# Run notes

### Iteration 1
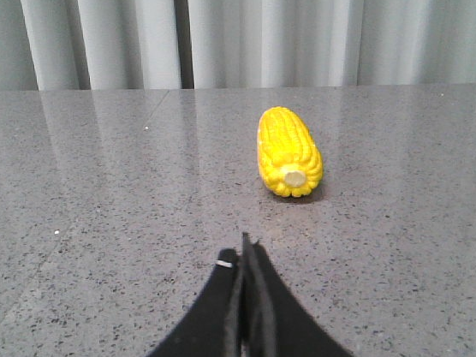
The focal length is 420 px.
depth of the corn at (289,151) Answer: 0.329 metres

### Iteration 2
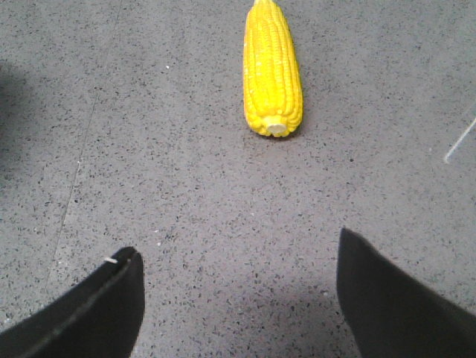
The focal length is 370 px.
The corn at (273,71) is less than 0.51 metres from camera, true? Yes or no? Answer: Yes
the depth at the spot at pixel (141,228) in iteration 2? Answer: 0.288 metres
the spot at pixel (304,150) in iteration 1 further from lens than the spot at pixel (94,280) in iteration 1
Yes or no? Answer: Yes
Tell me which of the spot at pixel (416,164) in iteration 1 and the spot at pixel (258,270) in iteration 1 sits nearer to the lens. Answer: The spot at pixel (258,270) in iteration 1
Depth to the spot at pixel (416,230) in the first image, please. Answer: 0.303 metres
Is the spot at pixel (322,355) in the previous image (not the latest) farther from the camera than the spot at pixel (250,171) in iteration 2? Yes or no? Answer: No
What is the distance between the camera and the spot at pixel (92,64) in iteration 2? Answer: 0.380 metres
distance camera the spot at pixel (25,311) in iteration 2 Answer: 0.254 metres
